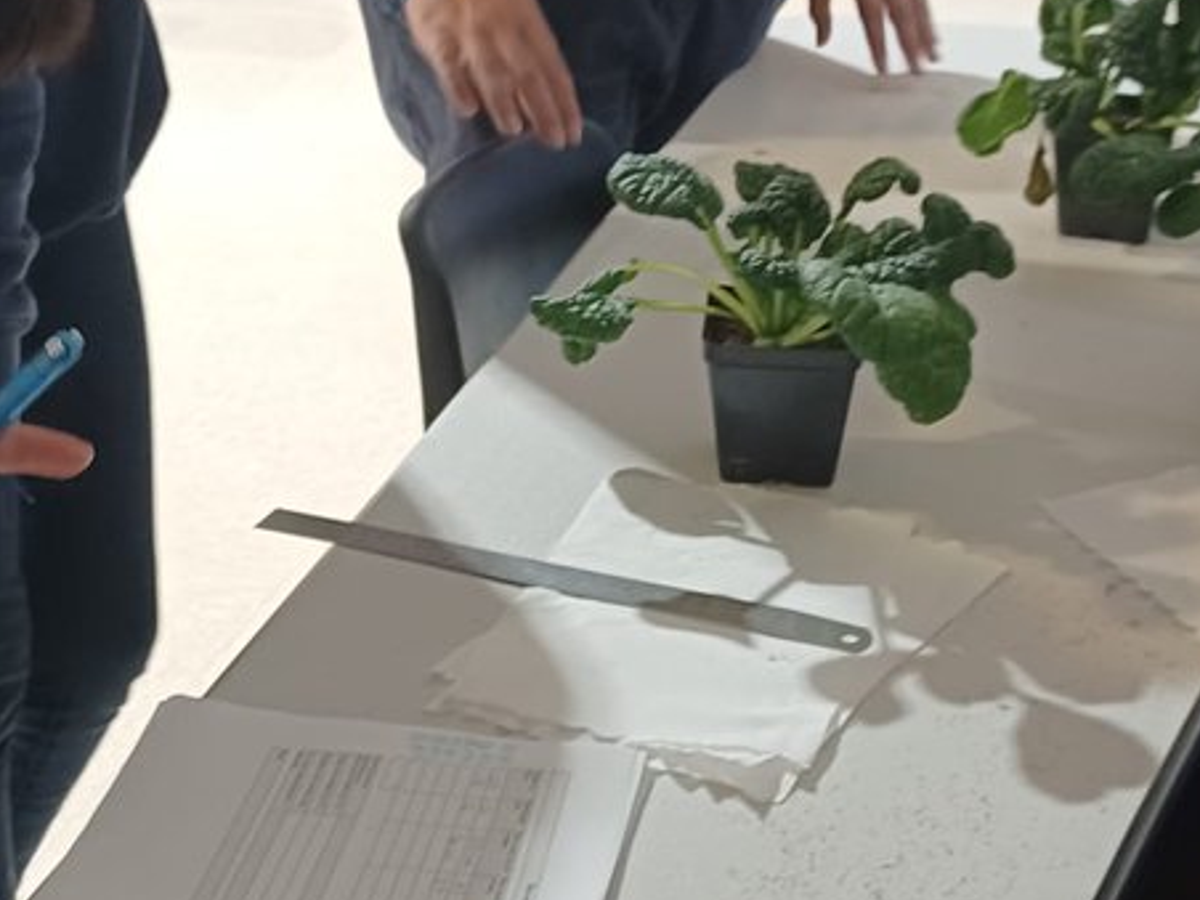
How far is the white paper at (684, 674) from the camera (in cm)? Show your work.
Edges: (437, 695), (1002, 571)
Physical size ≈ 27.7 cm
Size in pixels = sqrt((1002 - 437)^2 + (695 - 571)^2) = 578 px
Focal length ≈ 2160 px
Depth = focal length * physical size / size in pixels = 2160 * 27.7 / 578 = 103.5 cm
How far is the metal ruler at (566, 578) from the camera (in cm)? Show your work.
Edges: (261, 519), (871, 644)
Physical size ≈ 31.0 cm
Size in pixels = sqrt((871 - 261)^2 + (644 - 519)^2) = 623 px
Depth = focal length * physical size / size in pixels = 2160 * 31.0 / 623 = 107.5 cm
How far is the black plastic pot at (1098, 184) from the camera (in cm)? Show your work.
Edges: (1090, 135), (1091, 241)
Physical size ≈ 7.4 cm
Size in pixels = sqrt((1091 - 1090)^2 + (241 - 135)^2) = 106 px
Depth = focal length * physical size / size in pixels = 2160 * 7.4 / 106 = 150.8 cm
